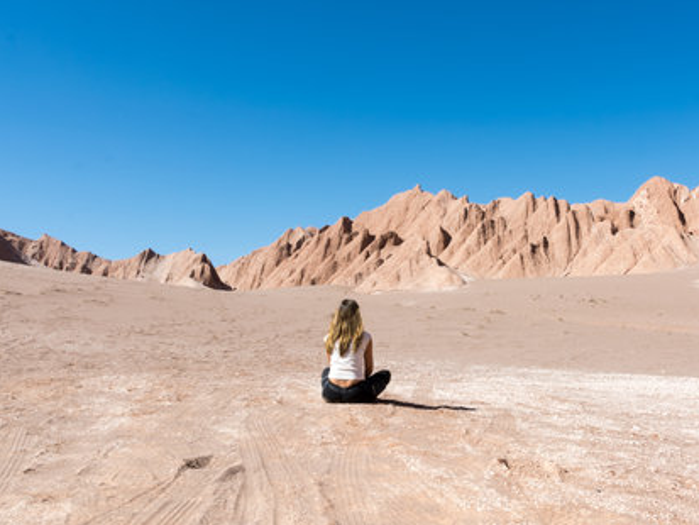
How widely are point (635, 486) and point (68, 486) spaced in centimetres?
400

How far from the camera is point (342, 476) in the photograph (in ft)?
15.1

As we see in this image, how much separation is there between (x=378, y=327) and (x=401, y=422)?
44.0ft

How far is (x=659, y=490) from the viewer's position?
13.2 feet

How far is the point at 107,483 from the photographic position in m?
4.57

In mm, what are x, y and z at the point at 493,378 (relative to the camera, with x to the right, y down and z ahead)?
(2631, 2081, 10479)

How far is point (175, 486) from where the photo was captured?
4481 mm

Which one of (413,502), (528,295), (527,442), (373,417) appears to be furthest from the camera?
(528,295)

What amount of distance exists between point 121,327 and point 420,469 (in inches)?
531

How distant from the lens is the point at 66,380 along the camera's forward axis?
9555mm

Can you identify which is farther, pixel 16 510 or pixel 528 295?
pixel 528 295

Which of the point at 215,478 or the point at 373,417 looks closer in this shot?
the point at 215,478

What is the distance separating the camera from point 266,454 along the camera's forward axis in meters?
5.27

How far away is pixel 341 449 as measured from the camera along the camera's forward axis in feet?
17.5

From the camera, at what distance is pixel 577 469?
14.8 feet

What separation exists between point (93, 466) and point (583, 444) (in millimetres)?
4121

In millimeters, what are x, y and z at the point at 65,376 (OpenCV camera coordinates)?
(-4286, 1714, 9889)

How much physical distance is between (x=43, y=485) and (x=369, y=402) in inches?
146

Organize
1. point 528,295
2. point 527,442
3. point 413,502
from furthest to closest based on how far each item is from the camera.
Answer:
point 528,295 → point 527,442 → point 413,502

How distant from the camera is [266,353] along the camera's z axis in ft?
45.3

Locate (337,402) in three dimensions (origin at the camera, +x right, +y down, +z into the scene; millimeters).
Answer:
(-99, 1694, 7426)

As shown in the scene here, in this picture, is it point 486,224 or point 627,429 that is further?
point 486,224

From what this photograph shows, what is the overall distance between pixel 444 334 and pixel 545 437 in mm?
12635
